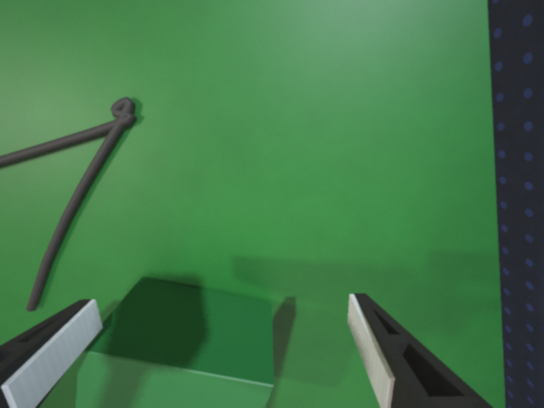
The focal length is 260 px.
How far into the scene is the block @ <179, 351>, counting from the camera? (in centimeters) 11.5
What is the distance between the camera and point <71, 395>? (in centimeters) 18.2
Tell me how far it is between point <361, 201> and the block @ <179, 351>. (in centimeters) 11.8
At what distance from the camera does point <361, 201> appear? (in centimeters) 14.7
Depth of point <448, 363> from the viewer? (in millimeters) 180
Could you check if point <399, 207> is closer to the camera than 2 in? no
